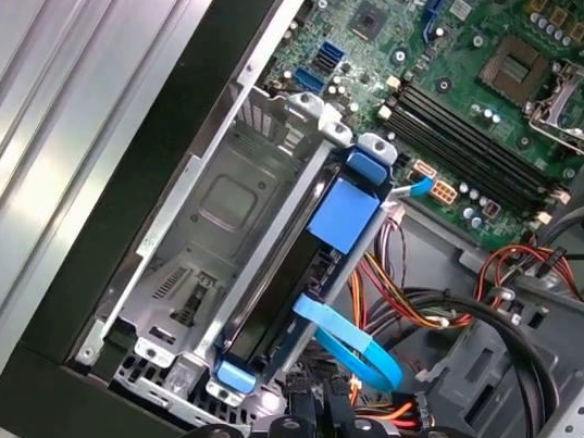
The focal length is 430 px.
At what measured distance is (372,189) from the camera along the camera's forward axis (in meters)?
0.191

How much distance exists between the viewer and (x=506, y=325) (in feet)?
0.886

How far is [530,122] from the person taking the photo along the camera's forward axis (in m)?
0.331

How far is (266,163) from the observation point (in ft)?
1.103

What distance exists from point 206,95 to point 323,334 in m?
0.144

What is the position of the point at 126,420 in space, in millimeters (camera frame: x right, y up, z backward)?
(-67, -82, -168)

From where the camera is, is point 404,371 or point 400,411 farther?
point 404,371

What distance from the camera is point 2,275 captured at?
1.087ft

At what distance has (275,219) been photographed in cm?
18.6

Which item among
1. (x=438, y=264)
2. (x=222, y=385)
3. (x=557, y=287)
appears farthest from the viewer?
(x=438, y=264)

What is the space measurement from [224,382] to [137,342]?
41mm

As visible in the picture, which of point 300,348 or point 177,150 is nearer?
point 177,150

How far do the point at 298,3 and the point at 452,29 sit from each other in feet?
0.673

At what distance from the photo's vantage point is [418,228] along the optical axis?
13.66 inches

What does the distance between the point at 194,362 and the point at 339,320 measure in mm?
68

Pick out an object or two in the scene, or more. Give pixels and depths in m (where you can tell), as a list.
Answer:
- flat blue cable [351, 347]
- disk [297, 277]: 0.190 m

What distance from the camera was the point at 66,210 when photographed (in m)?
0.331

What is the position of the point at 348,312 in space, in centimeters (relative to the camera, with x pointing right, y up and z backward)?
(4.5, -7.4, -33.9)
